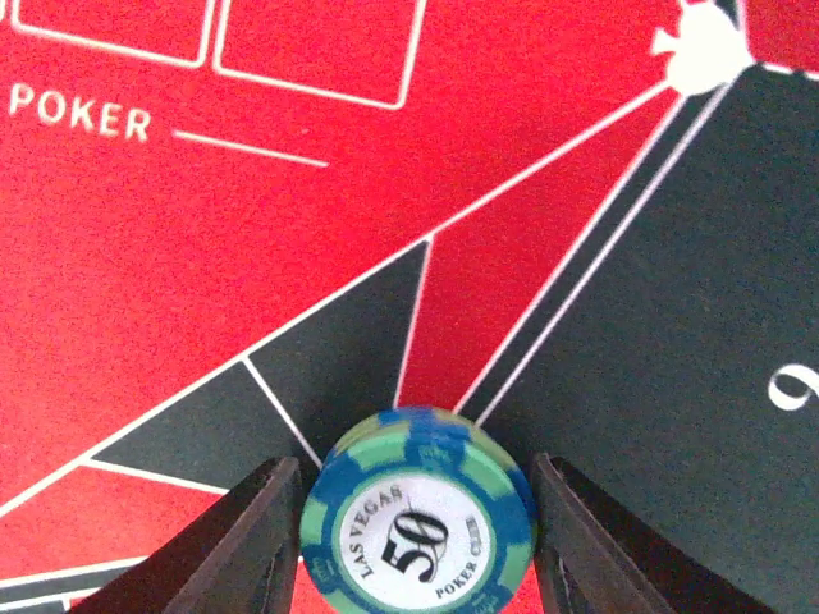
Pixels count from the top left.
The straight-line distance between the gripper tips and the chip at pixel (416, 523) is 1 centimeter.
